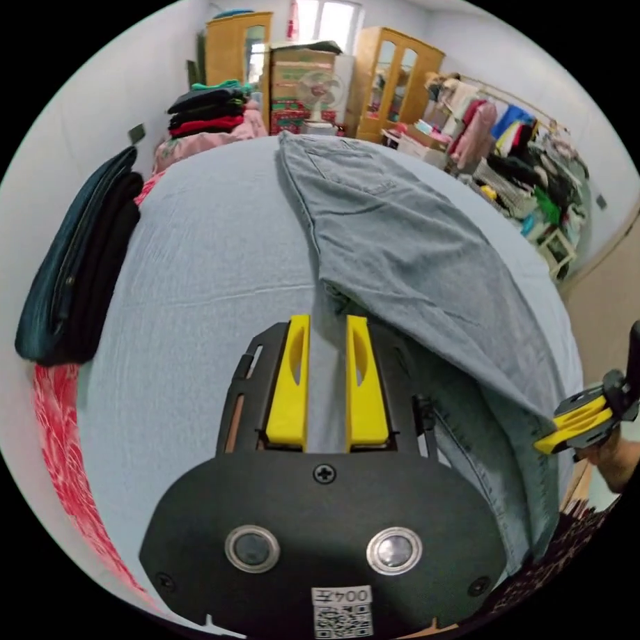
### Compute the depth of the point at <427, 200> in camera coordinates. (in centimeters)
31.1 cm

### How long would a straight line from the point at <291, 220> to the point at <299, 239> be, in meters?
0.043 m

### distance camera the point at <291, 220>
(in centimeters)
26.2 cm

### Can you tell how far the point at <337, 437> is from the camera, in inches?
6.2 in

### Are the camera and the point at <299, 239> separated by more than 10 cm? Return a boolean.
True

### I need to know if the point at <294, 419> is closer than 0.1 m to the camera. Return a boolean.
True

